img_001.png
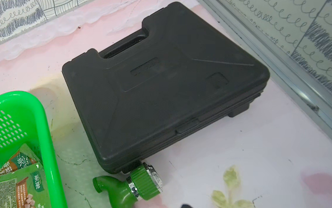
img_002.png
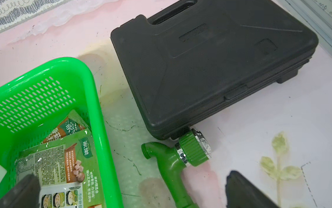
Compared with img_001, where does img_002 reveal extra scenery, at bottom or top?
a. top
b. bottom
b.
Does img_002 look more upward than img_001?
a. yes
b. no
b.
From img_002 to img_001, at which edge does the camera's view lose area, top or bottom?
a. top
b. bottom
b.
